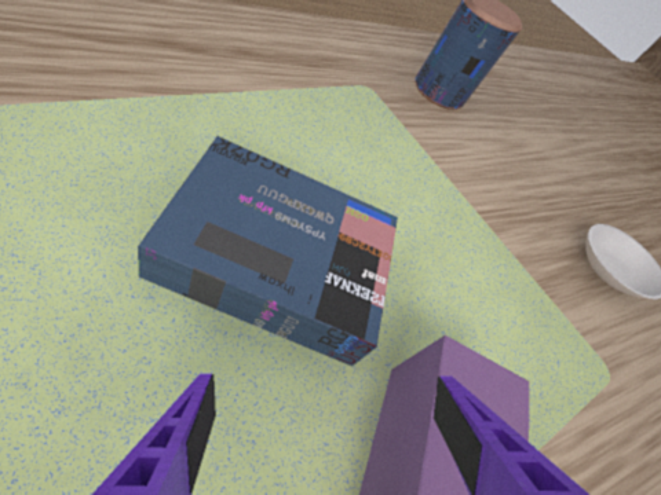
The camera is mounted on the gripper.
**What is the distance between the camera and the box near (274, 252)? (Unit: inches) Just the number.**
9.8

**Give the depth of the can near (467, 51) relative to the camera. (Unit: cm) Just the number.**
46.4

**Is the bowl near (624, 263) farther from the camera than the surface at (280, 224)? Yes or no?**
Yes

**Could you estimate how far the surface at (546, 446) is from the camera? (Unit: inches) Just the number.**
11.4

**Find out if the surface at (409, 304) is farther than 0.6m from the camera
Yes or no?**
No

